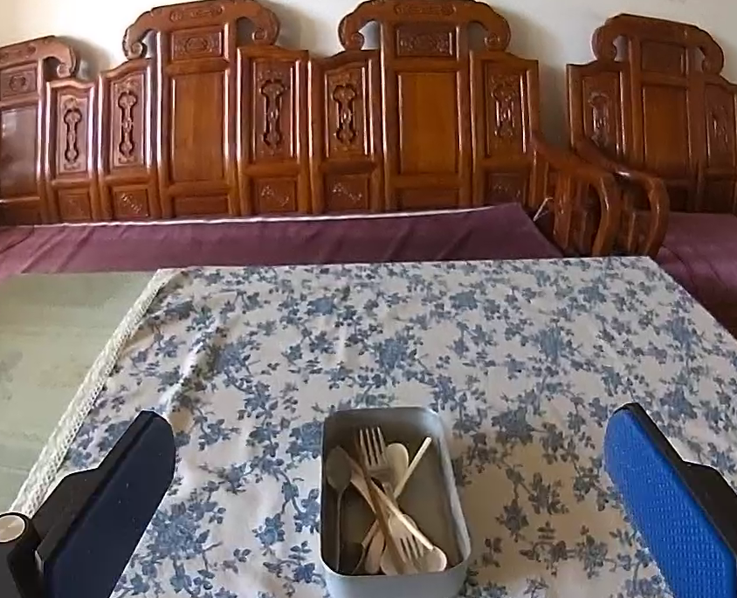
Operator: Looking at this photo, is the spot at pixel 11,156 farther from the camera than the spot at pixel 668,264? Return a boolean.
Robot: true
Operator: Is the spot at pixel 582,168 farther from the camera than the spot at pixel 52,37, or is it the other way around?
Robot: spot at pixel 52,37
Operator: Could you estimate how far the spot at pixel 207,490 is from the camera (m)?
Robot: 0.52
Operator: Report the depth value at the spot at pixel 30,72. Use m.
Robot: 1.48
